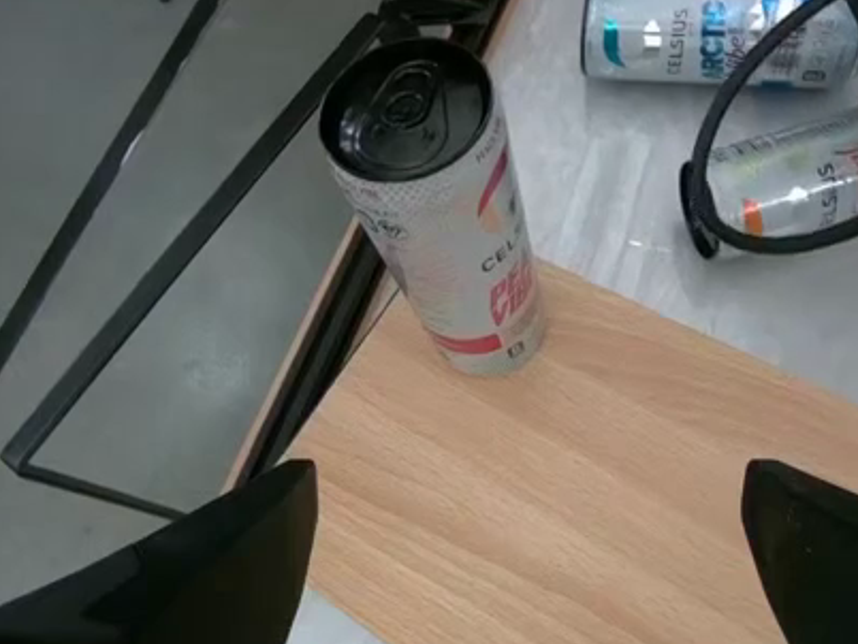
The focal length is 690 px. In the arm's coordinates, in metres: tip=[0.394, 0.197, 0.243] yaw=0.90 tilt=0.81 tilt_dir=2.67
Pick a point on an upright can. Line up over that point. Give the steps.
Upright can: at (436, 207)
Going straight down, the gripper lands at: (587, 611)
Error right in the picture ≈ -0.029 m
Error up in the picture ≈ 0.103 m
Picture right, in the arm's axes = (cos(yaw), sin(yaw)) = (cos(0.90), sin(0.90)) = (0.622, 0.783)
Picture up, in the arm's axes = (-sin(yaw), cos(yaw)) = (-0.783, 0.622)
Move = error right × picture right + error up × picture up = -0.029 × (0.622, 0.783) + 0.103 × (-0.783, 0.622) = (-0.099, 0.041) m
Goal = tip + move = (0.394, 0.197) + (-0.099, 0.041) = (0.295, 0.238) m
Length of the move = √((-0.099)² + 0.041²) = 0.107 m
Lined up to begin with (within 0.02 m)? 0.107 ≥ 0.02, so no
